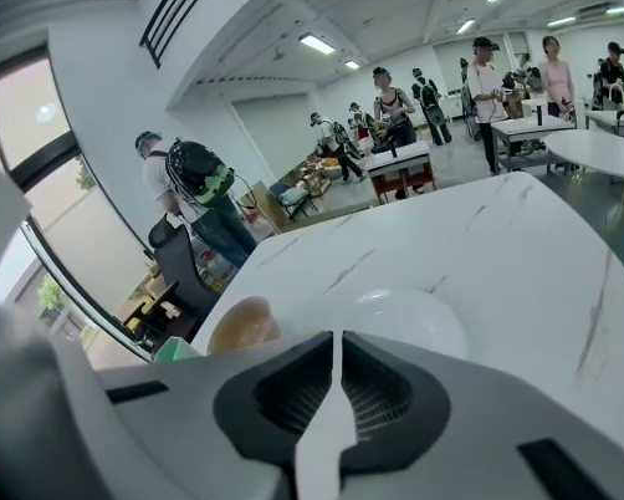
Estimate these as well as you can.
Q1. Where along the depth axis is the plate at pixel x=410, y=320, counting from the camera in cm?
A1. 18.2

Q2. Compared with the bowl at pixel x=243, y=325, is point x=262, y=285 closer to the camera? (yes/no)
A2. No

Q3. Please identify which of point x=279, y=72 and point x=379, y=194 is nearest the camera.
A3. point x=379, y=194

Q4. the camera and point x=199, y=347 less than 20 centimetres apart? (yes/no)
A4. No

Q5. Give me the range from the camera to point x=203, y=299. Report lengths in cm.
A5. 120.6

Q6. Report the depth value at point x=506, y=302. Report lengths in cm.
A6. 12.7

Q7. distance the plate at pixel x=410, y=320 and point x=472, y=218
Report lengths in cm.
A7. 19.5

